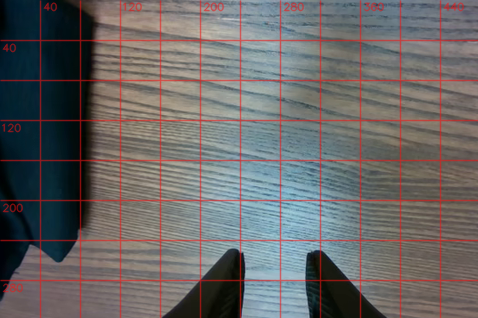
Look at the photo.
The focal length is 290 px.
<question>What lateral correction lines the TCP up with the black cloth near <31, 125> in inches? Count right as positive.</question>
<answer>-5.5</answer>
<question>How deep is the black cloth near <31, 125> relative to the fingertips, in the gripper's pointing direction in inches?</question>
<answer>3.4</answer>
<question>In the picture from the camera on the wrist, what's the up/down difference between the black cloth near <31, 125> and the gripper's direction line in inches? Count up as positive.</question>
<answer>0.8</answer>
